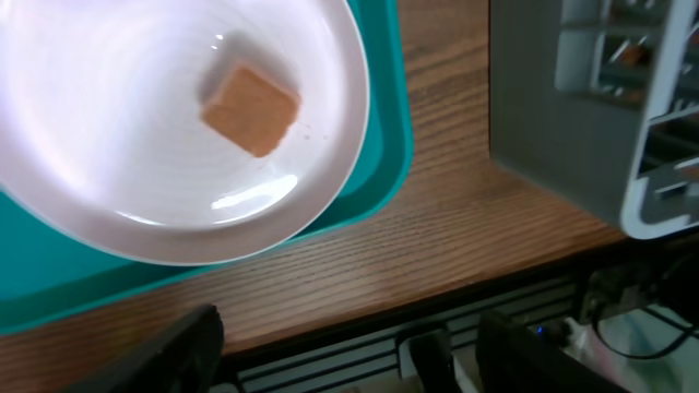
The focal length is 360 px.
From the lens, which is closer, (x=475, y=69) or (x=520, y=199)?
(x=475, y=69)

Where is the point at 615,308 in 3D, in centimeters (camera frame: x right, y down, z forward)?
(24.5, 10.3, 32.5)

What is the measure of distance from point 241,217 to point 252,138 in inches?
2.48

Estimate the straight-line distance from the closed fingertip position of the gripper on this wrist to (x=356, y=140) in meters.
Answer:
0.129

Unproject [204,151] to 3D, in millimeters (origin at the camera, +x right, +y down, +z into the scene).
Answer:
(-83, -26, 201)

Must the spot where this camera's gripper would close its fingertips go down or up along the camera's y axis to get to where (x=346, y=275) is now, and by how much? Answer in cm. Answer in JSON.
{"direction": "down", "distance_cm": 2.7}

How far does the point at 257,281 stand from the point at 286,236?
0.204 feet

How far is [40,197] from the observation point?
0.179 metres

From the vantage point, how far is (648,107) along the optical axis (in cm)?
13.8

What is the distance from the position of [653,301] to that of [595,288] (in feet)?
0.193

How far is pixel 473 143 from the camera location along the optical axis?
24.6 cm

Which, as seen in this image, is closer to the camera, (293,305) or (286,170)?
(286,170)

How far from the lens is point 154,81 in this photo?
7.06 inches

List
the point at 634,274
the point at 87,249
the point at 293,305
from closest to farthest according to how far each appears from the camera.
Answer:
the point at 87,249 → the point at 293,305 → the point at 634,274

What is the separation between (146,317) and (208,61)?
0.186 metres

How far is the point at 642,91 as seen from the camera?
0.460ft

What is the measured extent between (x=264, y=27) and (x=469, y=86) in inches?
5.07

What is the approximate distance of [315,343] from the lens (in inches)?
11.27

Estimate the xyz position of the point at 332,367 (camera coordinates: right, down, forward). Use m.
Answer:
(-0.015, 0.141, 0.293)

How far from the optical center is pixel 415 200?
0.842 ft

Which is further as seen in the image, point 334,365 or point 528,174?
point 334,365

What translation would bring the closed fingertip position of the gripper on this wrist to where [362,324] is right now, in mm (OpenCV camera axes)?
(11, 71, 197)

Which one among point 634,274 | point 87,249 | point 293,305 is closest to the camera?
point 87,249

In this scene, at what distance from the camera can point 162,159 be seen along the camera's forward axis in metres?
0.198

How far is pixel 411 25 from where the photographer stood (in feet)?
0.660

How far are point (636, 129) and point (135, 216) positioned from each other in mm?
254

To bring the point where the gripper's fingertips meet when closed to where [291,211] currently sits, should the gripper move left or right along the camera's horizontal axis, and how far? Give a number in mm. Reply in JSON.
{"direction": "left", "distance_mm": 36}
